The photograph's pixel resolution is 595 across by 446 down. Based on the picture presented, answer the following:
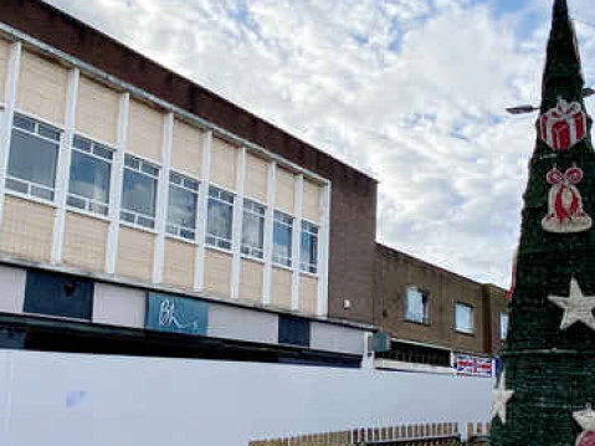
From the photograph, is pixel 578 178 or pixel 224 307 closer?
pixel 578 178

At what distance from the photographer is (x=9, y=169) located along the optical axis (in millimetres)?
15891

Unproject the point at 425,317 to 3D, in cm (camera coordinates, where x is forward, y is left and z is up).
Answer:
(3154, -565, -417)

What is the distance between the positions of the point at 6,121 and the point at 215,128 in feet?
20.3

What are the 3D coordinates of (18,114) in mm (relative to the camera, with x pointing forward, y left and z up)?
(16251, 5777, 2228)

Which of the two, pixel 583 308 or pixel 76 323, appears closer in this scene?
pixel 583 308

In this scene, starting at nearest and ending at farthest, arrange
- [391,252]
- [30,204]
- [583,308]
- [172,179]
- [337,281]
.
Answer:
[583,308] < [30,204] < [172,179] < [337,281] < [391,252]

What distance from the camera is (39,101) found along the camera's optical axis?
54.8 ft

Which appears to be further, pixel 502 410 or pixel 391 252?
pixel 391 252

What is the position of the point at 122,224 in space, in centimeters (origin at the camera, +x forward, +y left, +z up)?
(1792, 408, -6)

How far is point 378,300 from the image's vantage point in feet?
91.3

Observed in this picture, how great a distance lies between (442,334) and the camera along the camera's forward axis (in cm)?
3293

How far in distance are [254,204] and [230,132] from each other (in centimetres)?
224

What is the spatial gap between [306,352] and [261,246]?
3.80m

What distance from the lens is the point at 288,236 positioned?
23.3 metres

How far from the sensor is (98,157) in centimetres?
1796

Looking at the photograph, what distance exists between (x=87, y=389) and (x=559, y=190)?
9.56m

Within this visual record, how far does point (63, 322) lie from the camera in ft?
53.4

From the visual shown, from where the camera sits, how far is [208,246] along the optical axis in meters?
20.1

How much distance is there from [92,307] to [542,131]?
12.5 m

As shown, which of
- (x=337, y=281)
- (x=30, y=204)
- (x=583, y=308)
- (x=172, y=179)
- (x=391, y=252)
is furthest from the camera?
(x=391, y=252)

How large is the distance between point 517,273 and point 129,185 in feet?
43.8

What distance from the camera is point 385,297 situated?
93.2ft
